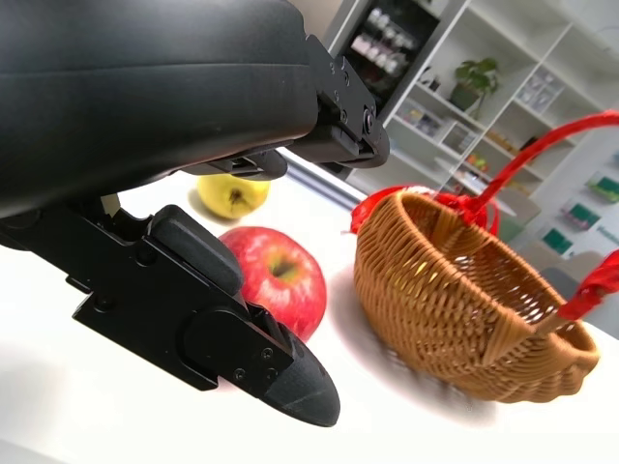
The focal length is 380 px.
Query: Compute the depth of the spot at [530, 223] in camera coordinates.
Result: 359 cm
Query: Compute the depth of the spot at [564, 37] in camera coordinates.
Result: 323 cm
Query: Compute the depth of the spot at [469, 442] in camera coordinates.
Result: 24 cm
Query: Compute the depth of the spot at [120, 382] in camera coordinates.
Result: 15 cm
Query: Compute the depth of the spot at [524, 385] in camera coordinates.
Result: 23 cm
